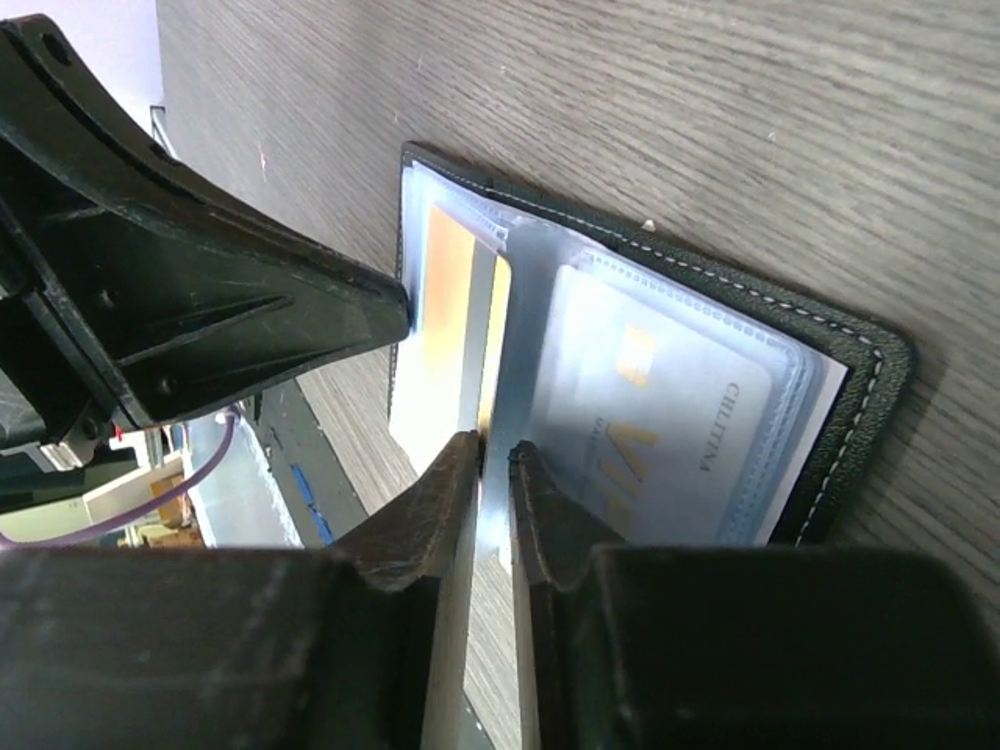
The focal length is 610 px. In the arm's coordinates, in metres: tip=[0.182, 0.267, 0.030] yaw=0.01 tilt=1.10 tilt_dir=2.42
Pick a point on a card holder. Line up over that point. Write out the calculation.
Card holder: pixel (869, 358)
Spot straight below the gripper: (495, 447)
Error right in the picture ≈ 0.078 m
Error up in the picture ≈ 0.034 m
Picture right, in the arm's axes = (cos(yaw), sin(yaw)) = (cos(0.01), sin(0.01)) = (1.000, 0.010)
Picture up, in the arm's axes = (-sin(yaw), cos(yaw)) = (-0.010, 1.000)
Move = error right × picture right + error up × picture up = 0.078 × (1.000, 0.010) + 0.034 × (-0.010, 1.000) = (0.078, 0.035) m
New position = tip + move = (0.182, 0.267) + (0.078, 0.035) = (0.260, 0.302) m
Distance to move = √(0.078² + 0.035²) = 0.085 m
Lined up already (within 0.02 m)? 0.085 ≥ 0.02, so no
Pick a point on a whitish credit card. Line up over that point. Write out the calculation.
Whitish credit card: pixel (647, 410)
Spot straight below the gripper: (495, 447)
Error right in the picture ≈ 0.041 m
Error up in the picture ≈ 0.019 m
Picture right, in the arm's axes = (cos(yaw), sin(yaw)) = (cos(0.01), sin(0.01)) = (1.000, 0.010)
Picture up, in the arm's axes = (-sin(yaw), cos(yaw)) = (-0.010, 1.000)
Move = error right × picture right + error up × picture up = 0.041 × (1.000, 0.010) + 0.019 × (-0.010, 1.000) = (0.041, 0.019) m
New position = tip + move = (0.182, 0.267) + (0.041, 0.019) = (0.223, 0.286) m
Distance to move = √(0.041² + 0.019²) = 0.045 m
Lined up already (within 0.02 m)? 0.045 ≥ 0.02, so no
